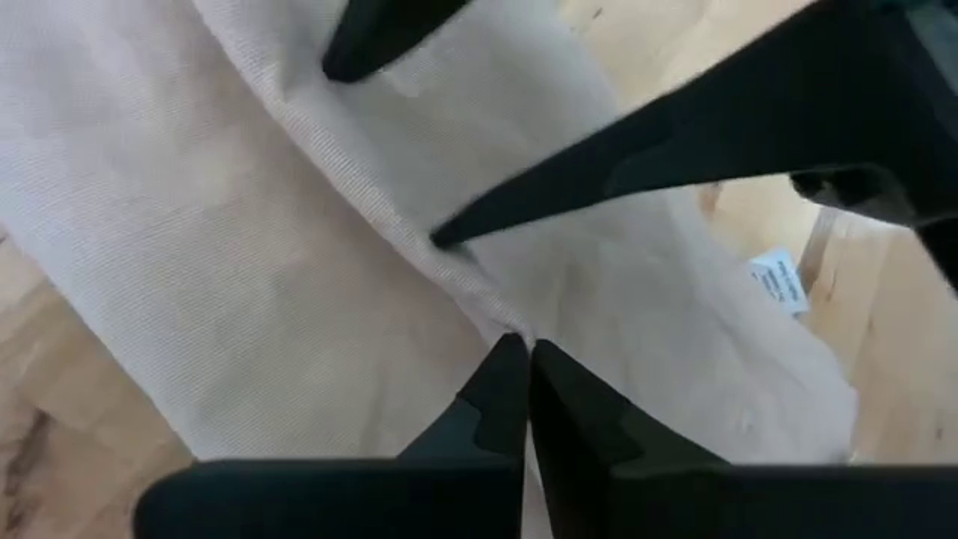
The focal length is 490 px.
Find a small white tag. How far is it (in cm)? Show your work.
Pixel: (773, 267)
Opposite edges: (765, 253), (795, 314)
Apparent size = √((795 - 765)² + (314 - 253)²) = 68 px
Real size ≈ 2.6 cm
Distance from the camera = focal length · real size / apparent size = 490 · 2.6 / 68 = 18.7 cm
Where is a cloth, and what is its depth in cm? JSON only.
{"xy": [231, 187], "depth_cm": 10.8}
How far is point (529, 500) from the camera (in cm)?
12.6
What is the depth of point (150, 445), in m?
0.097
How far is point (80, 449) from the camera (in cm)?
9.2
